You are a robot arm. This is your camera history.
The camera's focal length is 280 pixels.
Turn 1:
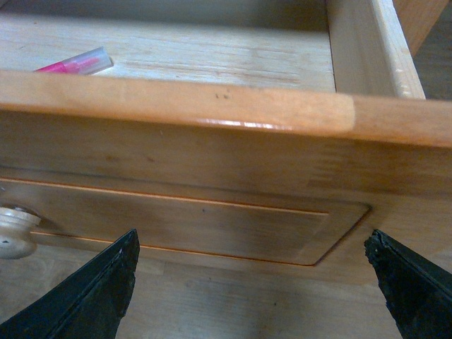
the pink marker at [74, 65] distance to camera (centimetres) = 22.4
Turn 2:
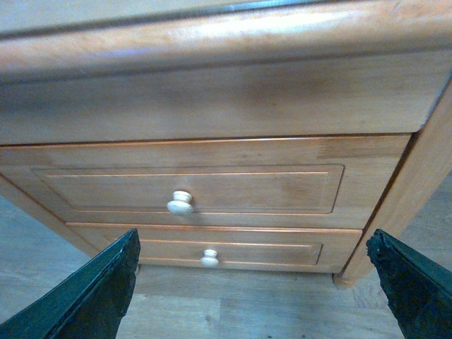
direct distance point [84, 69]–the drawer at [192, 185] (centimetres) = 13.4
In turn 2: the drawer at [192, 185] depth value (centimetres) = 26.0
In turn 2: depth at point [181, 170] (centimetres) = 24.2
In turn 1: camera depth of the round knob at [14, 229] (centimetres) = 11.8
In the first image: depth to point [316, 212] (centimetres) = 9.4
